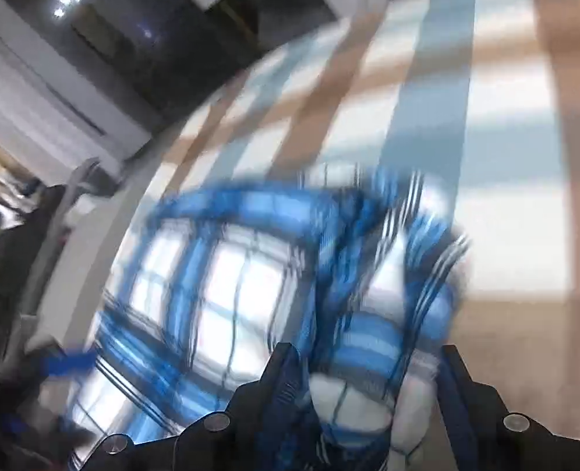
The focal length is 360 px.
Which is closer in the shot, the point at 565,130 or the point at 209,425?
the point at 209,425

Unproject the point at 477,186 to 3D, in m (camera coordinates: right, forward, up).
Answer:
(0.120, 0.210, 0.034)

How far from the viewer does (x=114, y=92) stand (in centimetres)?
241.0

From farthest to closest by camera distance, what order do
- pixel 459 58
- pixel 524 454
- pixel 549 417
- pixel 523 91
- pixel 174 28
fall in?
pixel 174 28 → pixel 459 58 → pixel 523 91 → pixel 549 417 → pixel 524 454

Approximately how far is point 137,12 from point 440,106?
2057 millimetres

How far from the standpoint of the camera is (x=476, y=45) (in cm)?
30.1

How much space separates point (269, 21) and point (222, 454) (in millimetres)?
2021

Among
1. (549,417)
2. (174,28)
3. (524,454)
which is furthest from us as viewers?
(174,28)

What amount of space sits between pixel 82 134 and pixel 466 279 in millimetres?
3378

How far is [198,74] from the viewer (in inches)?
76.83

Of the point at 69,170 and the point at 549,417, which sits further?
the point at 69,170

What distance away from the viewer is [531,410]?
0.402 ft

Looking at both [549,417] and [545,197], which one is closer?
[549,417]

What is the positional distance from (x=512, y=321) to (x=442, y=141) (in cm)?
15.6

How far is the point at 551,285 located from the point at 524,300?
1.6 centimetres

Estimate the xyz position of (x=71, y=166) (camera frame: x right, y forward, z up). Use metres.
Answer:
(-1.971, 2.734, 0.615)

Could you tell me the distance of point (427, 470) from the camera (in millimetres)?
136

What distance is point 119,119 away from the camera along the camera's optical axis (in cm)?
262.8

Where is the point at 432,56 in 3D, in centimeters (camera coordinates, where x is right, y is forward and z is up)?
(14.6, 33.7, 20.0)

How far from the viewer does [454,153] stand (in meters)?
0.239

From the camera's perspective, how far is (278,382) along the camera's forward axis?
95 mm

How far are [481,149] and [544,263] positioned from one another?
10.4 centimetres

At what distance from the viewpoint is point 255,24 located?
5.775 feet
